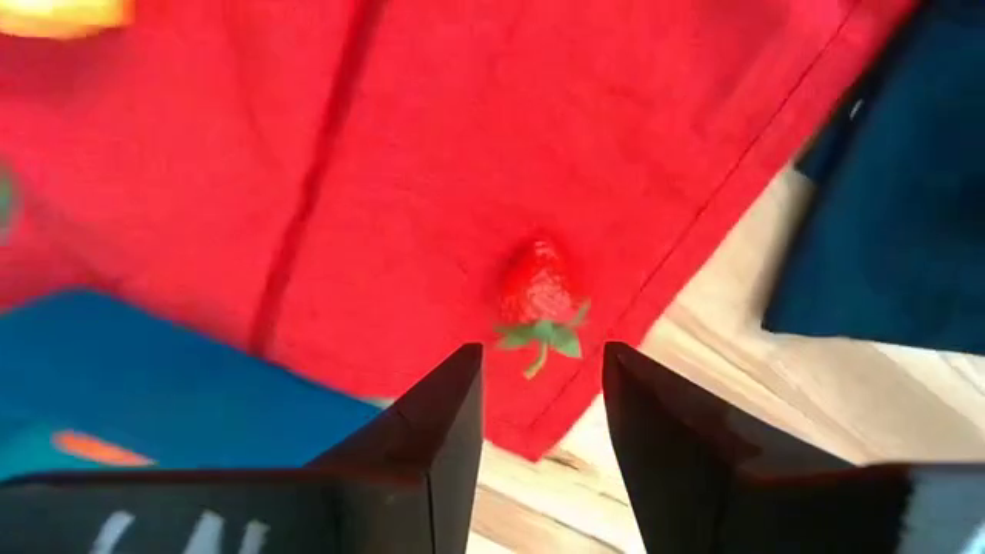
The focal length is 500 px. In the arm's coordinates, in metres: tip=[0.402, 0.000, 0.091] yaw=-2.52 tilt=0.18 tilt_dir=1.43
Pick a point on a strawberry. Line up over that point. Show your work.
Strawberry: pixel (537, 291)
Spot straight below the gripper: (559, 214)
Gap right in the picture ~ -0.006 m
Gap up in the picture ~ -0.022 m
Picture right, in the arm's axes = (cos(yaw), sin(yaw)) = (cos(-2.52), sin(-2.52)) = (-0.813, -0.582)
Picture up, in the arm's axes = (-sin(yaw), cos(yaw)) = (0.582, -0.813)
Move = gap right * picture right + gap up * picture up = -0.006 * (-0.813, -0.582) + (-0.022) * (0.582, -0.813) = (-0.008, 0.021) m
Goal = tip + move = (0.402, 0.000) + (-0.008, 0.021) = (0.394, 0.021) m
Length of the move = sqrt((-0.008)**2 + 0.021**2) = 0.022 m
Lined up already (within 0.02 m)? 0.022 >= 0.02, so no
